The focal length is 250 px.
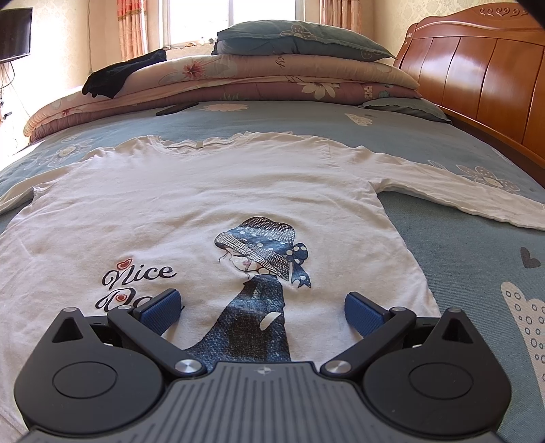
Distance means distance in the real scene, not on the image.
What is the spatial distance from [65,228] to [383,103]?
3.409 ft

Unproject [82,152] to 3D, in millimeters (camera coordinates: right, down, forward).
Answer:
(-418, -188, 451)

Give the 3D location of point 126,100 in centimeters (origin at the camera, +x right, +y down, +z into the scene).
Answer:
(-56.7, -55.1, 82.4)

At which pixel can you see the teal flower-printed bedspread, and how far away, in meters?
[460, 245], 0.189 meters

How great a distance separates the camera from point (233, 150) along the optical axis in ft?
1.22

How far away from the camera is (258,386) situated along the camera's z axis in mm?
50

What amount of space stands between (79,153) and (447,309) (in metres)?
0.66

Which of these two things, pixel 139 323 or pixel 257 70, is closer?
pixel 139 323

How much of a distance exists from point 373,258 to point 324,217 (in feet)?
0.20

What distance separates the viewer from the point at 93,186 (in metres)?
0.29

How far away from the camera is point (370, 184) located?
0.25m

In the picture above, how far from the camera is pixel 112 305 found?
0.465 ft

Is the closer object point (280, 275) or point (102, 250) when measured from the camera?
point (280, 275)

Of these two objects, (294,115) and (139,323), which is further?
(294,115)

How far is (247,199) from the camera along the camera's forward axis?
25.0cm

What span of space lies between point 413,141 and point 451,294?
44.0 cm

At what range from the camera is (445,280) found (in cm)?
15.8

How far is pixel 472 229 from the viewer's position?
0.682 feet
